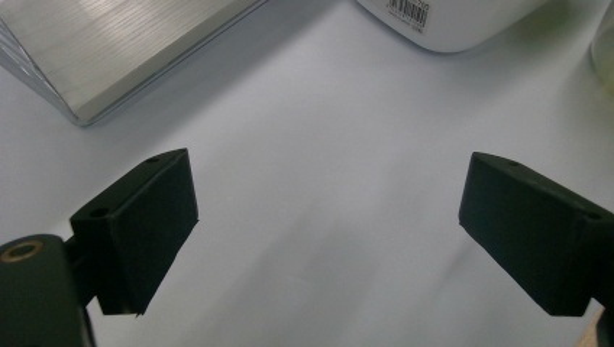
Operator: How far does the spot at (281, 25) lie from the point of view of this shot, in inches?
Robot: 8.2
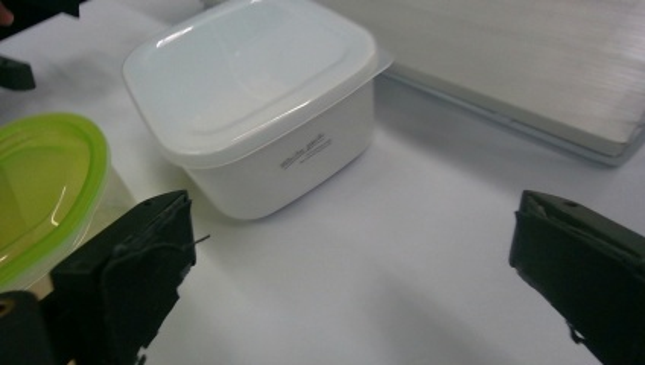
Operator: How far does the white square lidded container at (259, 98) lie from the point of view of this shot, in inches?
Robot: 5.9
